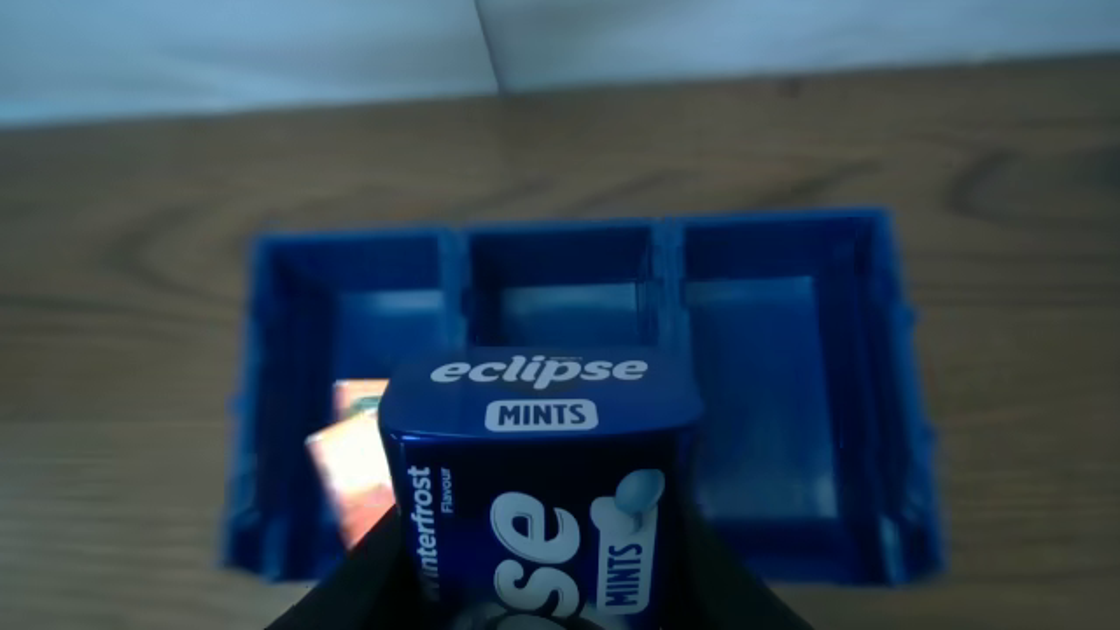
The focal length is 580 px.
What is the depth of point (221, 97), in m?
0.370
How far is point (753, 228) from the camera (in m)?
0.262
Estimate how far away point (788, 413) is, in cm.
31.1
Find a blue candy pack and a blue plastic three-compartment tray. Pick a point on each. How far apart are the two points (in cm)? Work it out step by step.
Blue candy pack: at (538, 436), depth: about 6.1 cm
Blue plastic three-compartment tray: at (756, 291), depth: about 32.7 cm
Offset across the image: about 12.0 cm
Depth offset = 32.7 - 6.1 = 26.6 cm
Straight-line distance = sqrt(offset across the image^2 + depth offset^2) = sqrt(12.0^2 + 26.6^2) = 29.2 cm
